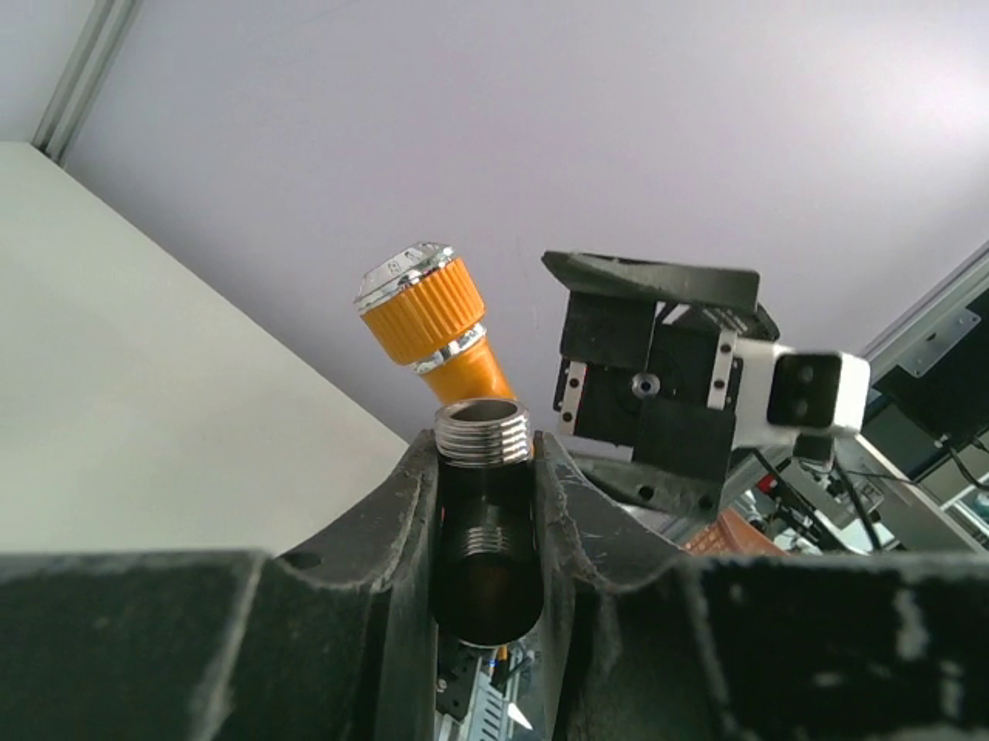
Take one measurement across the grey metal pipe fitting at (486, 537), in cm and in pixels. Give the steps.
Actual size ~ 5.2 cm
Edge pixels: (486, 399), (486, 646)
Apparent size = 646 - 399 = 247 px
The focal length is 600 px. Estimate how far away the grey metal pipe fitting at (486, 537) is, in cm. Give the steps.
Distance from the camera = focal length * actual size / apparent size = 600 * 5.2 / 247 = 12.6 cm
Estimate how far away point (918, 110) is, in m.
0.70
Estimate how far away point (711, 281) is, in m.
0.30
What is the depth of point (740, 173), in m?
0.74
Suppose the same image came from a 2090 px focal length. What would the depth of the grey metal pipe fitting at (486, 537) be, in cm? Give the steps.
Distance from the camera = focal length * actual size / apparent size = 2090 * 5.2 / 247 = 44.0 cm
